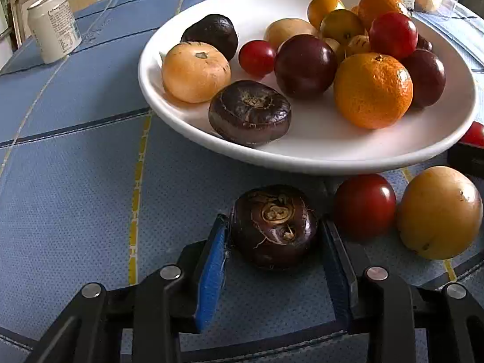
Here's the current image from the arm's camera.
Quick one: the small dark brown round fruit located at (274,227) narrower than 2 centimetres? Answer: Nope
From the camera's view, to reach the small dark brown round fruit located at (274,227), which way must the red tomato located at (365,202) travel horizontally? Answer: left
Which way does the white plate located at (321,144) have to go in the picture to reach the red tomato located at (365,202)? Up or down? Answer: down
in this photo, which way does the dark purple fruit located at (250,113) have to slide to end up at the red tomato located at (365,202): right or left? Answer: right
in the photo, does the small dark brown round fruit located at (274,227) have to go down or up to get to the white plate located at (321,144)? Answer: up
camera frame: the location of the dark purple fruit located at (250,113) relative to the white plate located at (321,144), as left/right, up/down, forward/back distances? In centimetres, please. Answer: 3.9 left, 1.5 up, 1.6 back
